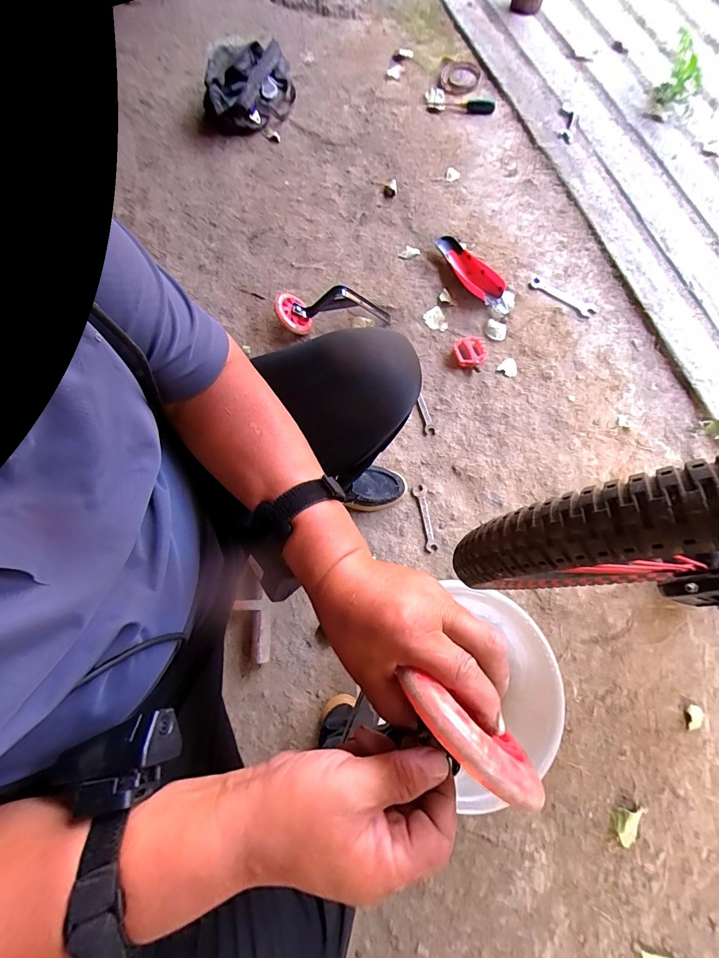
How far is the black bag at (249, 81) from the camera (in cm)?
120.3
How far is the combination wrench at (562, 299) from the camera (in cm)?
97.5
